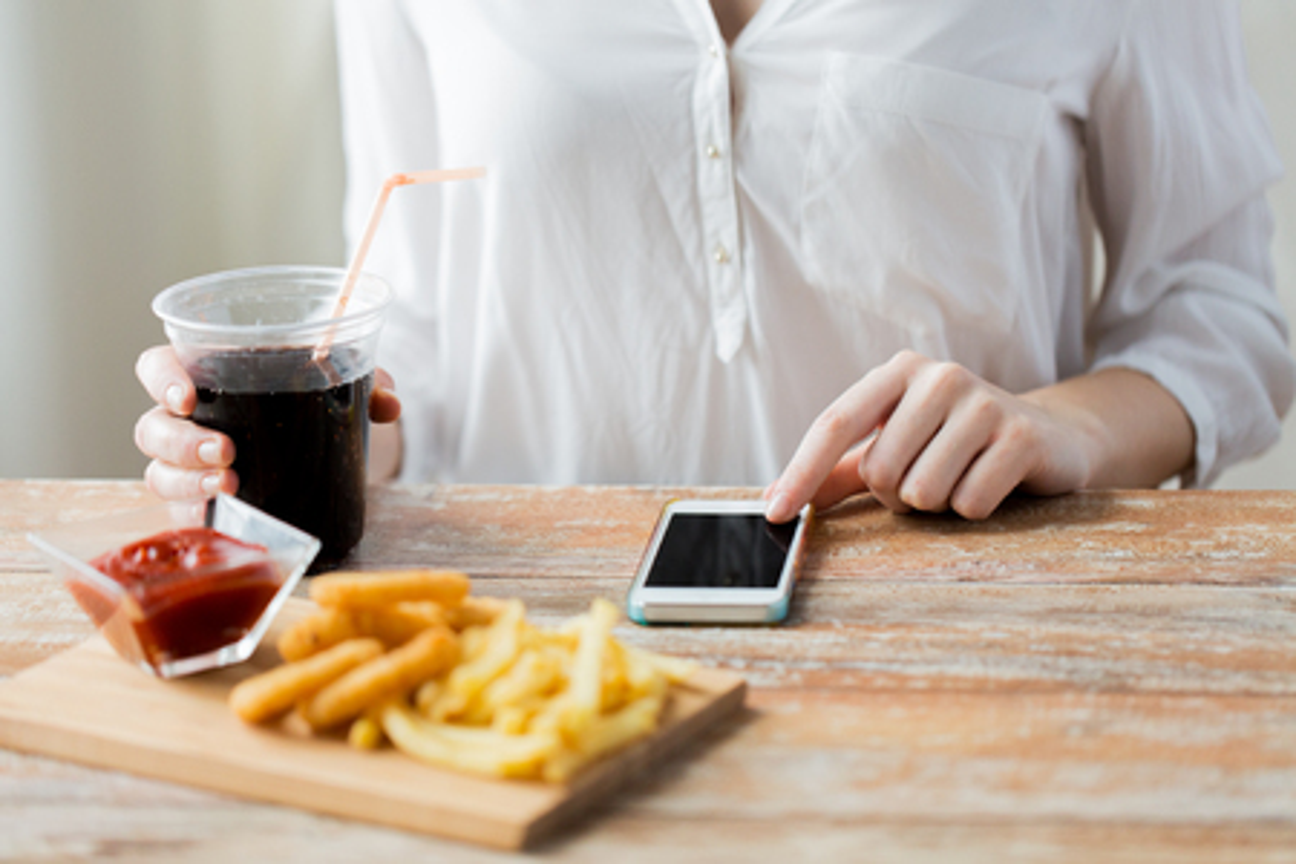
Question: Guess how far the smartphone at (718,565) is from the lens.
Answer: Roughly 775 millimetres

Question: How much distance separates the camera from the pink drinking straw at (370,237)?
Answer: Roughly 804 millimetres

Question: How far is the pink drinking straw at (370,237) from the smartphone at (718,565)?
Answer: Roughly 201 millimetres

